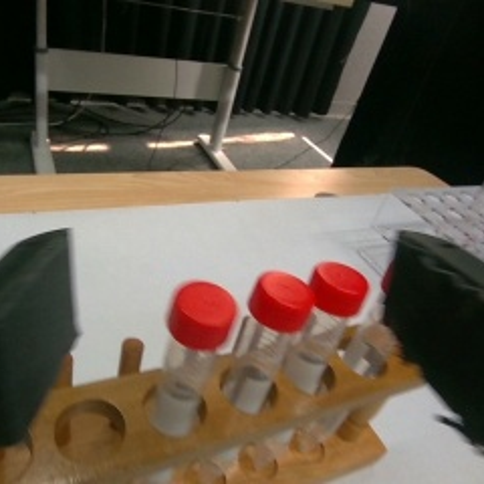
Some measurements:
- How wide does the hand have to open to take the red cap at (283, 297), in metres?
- 0.019 metres.
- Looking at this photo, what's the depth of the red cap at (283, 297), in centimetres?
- 14.1 centimetres.
